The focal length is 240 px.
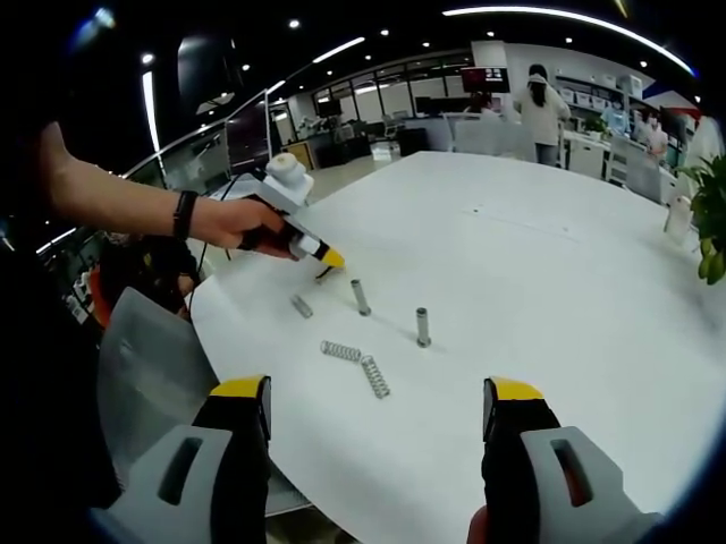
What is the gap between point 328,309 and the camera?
1.170 feet

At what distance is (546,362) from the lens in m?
0.211

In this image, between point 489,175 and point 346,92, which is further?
point 346,92

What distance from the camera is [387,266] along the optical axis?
41.0 cm

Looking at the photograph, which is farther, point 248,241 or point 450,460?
point 248,241

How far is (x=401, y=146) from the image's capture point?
4.259 meters

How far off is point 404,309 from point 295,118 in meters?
6.302

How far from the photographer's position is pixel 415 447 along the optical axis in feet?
0.605

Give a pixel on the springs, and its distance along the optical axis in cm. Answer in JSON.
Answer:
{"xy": [374, 377], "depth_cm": 24.8}

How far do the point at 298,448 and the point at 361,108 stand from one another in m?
6.212

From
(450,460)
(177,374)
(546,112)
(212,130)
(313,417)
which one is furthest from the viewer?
(212,130)

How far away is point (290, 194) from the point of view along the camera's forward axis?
11.71 inches

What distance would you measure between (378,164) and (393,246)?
4026 millimetres

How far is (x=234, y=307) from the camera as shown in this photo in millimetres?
409

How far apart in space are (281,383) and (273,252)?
0.613 ft

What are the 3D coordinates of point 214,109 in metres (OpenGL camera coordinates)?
(-3.750, 4.006, -3.733)

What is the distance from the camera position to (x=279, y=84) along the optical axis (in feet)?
12.597

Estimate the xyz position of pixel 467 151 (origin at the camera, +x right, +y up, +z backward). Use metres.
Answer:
(0.506, 0.666, -1.075)
